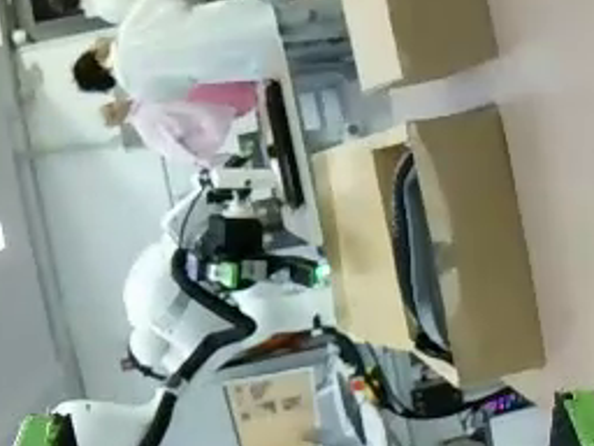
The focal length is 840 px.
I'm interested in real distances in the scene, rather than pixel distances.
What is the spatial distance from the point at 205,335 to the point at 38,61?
5.346 metres

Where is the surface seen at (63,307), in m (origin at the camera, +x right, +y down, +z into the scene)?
(-1.677, 0.615, 5.937)

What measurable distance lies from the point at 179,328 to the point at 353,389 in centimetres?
190.2

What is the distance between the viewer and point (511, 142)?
717mm

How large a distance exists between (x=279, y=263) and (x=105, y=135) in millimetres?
5226

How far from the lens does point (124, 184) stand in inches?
236.92

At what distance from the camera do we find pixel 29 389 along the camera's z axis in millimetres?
4876

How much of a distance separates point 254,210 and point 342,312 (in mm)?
176

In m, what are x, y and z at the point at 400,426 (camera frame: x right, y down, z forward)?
(0.321, 0.627, 2.560)

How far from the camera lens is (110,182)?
6.008m

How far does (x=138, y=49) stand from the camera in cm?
411.8

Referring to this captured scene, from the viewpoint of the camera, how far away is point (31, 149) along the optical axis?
592.9 cm

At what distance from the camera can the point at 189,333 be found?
3.512ft

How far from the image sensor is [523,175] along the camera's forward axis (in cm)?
70.9

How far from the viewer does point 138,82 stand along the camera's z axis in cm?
419.7

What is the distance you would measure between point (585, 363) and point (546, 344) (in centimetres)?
8.5

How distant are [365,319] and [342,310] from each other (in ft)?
0.255

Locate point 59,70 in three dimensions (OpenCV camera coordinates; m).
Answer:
(-1.737, -1.112, 5.973)
